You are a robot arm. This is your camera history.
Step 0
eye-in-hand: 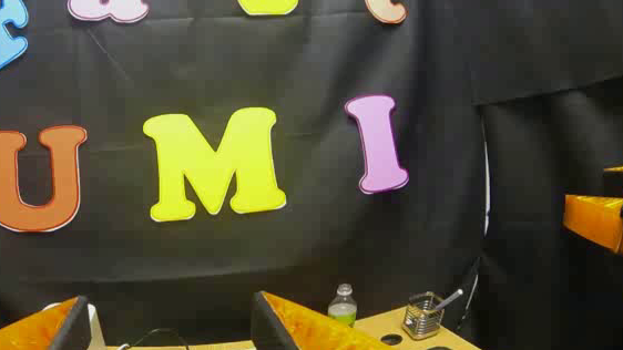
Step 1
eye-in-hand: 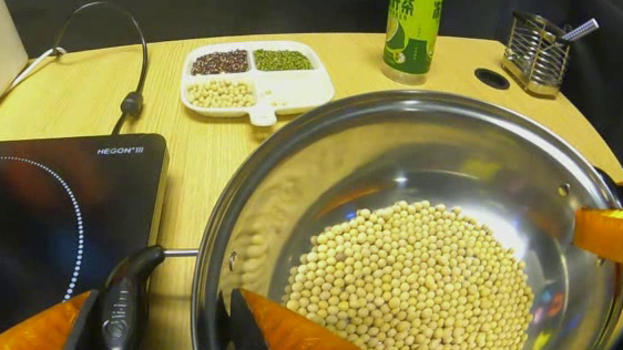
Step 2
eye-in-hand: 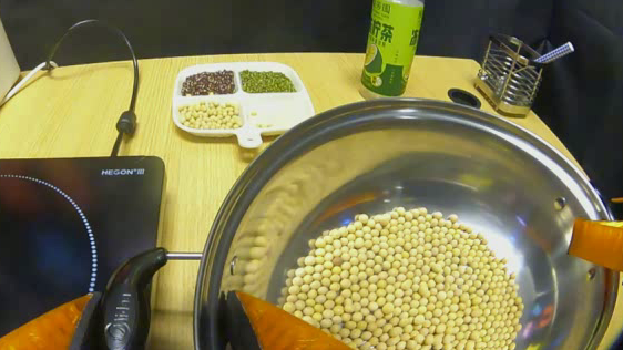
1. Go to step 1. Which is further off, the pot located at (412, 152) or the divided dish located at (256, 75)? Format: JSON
{"result": "divided dish"}
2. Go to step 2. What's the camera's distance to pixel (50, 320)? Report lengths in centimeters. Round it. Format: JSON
{"result_cm": 9}
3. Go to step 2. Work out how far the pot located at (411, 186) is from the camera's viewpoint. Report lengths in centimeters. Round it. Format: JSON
{"result_cm": 25}
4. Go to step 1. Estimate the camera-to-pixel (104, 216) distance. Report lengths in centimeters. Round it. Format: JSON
{"result_cm": 16}
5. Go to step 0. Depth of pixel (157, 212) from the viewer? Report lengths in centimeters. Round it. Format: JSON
{"result_cm": 75}
